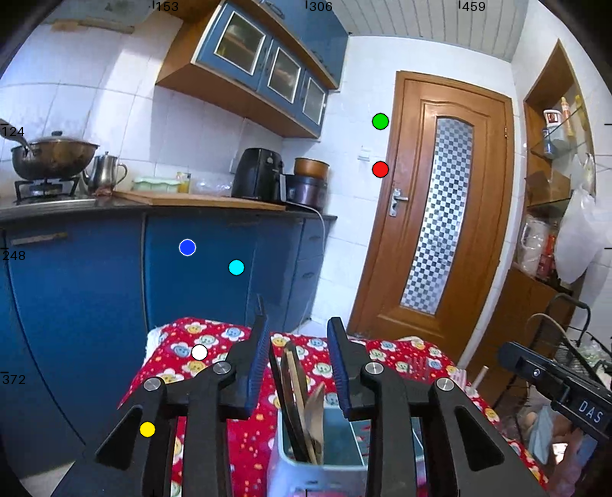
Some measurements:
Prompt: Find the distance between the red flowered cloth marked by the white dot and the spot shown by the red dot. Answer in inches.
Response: 57

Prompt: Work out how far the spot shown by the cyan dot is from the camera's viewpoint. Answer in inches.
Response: 34

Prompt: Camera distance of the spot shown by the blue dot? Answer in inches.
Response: 25

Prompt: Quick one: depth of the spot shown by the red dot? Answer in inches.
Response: 54

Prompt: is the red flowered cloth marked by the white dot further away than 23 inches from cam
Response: No

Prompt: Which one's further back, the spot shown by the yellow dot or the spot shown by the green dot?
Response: spot shown by the green dot

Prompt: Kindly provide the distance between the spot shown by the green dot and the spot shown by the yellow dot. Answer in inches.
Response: 67

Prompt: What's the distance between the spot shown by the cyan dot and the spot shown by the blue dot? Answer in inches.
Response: 10

